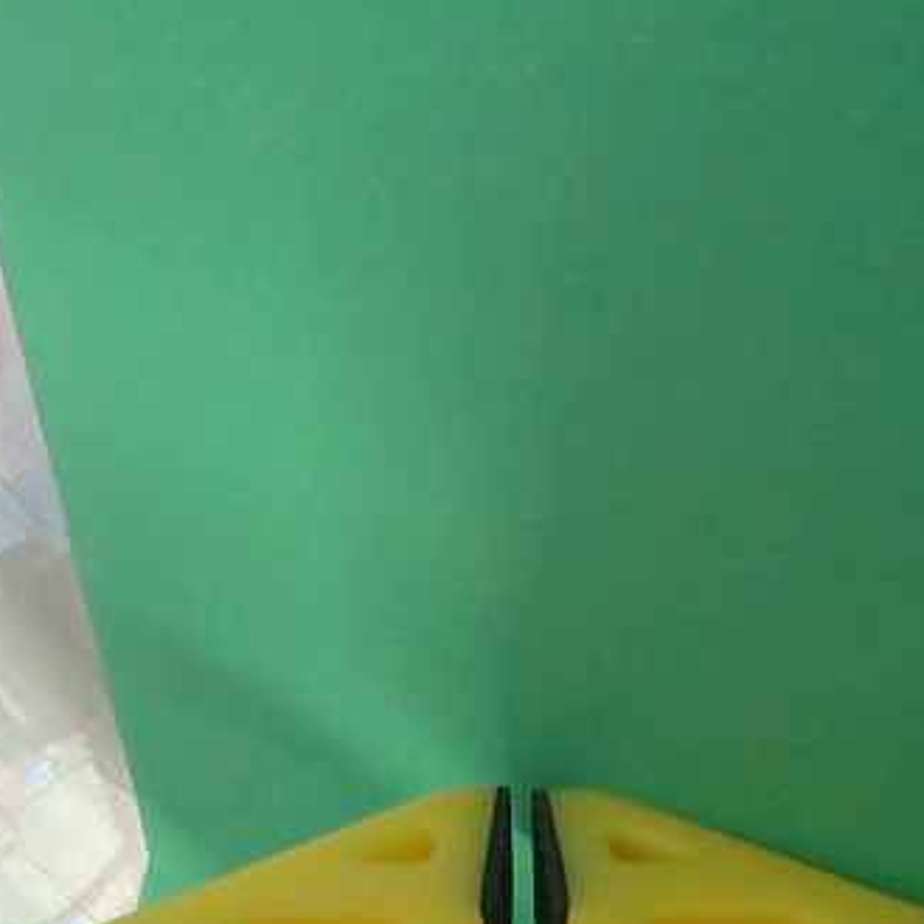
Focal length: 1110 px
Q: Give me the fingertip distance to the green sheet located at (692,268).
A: approx. 0.055 meters
